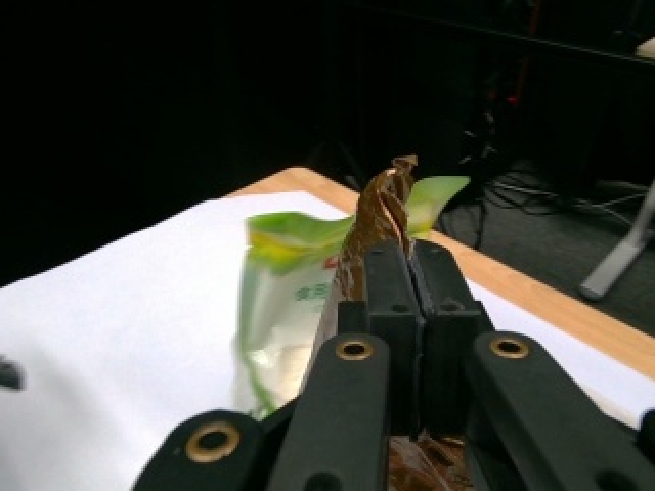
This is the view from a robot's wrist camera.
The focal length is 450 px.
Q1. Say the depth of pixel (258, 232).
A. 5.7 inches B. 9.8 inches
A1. B

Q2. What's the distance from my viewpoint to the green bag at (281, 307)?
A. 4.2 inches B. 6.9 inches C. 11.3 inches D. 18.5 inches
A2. C

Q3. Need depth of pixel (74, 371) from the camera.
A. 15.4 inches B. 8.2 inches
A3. A

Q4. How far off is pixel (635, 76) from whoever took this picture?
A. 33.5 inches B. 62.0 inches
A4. A

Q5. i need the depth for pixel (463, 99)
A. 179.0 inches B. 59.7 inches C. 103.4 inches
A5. B

